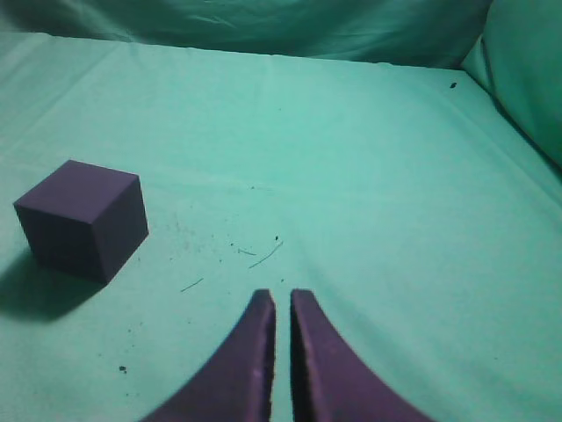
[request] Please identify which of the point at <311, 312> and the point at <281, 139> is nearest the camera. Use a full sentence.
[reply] The nearer to the camera, of the point at <311, 312> and the point at <281, 139>, is the point at <311, 312>.
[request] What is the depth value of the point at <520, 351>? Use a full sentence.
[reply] Measured from the camera, the point at <520, 351> is 0.265 m away.
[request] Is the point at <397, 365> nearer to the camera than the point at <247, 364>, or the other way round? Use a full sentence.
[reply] Between the point at <247, 364> and the point at <397, 365>, the one closer to the camera is the point at <247, 364>.
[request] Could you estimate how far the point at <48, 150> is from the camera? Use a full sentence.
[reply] The depth of the point at <48, 150> is 0.418 m.
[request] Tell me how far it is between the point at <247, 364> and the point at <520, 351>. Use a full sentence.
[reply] The distance from the point at <247, 364> to the point at <520, 351> is 0.248 m.
